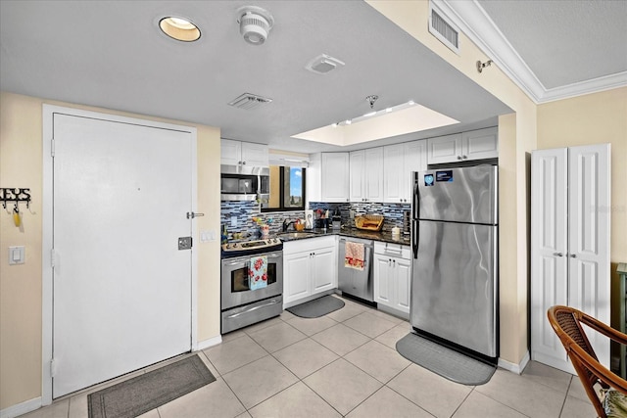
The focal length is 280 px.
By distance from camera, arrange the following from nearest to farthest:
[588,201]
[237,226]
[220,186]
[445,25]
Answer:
1. [445,25]
2. [588,201]
3. [220,186]
4. [237,226]

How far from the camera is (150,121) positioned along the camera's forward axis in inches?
97.5

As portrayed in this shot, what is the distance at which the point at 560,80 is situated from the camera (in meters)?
2.43

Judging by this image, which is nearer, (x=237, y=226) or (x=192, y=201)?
(x=192, y=201)

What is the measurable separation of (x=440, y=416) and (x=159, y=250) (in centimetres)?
260

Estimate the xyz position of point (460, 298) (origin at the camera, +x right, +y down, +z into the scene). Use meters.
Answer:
(1.43, 0.86, 2.68)

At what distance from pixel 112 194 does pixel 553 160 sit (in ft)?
12.4

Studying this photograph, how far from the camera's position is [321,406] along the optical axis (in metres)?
2.01

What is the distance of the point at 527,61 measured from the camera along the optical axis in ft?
6.96

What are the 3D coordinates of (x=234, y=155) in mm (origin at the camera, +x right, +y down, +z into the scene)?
(-986, -674, 3461)

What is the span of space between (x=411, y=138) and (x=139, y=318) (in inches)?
139

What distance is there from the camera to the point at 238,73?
1.67 meters

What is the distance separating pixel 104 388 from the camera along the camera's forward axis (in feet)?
7.29

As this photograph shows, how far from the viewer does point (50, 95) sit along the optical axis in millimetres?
1985

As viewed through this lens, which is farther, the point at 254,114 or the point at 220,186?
the point at 220,186

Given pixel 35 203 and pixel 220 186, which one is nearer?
pixel 35 203

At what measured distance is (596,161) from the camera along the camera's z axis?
88.6 inches

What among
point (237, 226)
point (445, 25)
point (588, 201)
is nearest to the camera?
point (445, 25)

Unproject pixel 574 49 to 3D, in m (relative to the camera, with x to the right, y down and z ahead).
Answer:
(1.83, -1.12, 1.94)

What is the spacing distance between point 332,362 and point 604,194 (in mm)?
2672

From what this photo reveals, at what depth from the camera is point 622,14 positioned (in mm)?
1561

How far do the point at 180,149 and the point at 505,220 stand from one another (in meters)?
3.06

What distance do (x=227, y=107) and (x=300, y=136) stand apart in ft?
4.31
